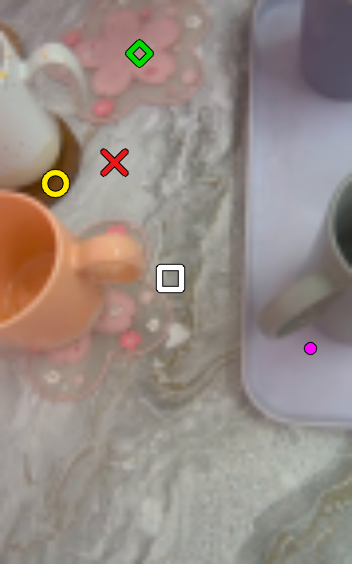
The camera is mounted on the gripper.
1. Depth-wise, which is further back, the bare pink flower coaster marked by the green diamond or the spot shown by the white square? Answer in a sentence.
Between the bare pink flower coaster marked by the green diamond and the spot shown by the white square, the object deeper in the scene is the bare pink flower coaster marked by the green diamond.
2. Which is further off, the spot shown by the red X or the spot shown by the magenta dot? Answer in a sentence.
Between the spot shown by the red X and the spot shown by the magenta dot, the object deeper in the scene is the spot shown by the red X.
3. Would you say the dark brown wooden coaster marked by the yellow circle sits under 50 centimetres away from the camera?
yes
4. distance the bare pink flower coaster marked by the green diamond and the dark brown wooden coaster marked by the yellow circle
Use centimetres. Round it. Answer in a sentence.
The distance of the bare pink flower coaster marked by the green diamond from the dark brown wooden coaster marked by the yellow circle is about 15 centimetres.
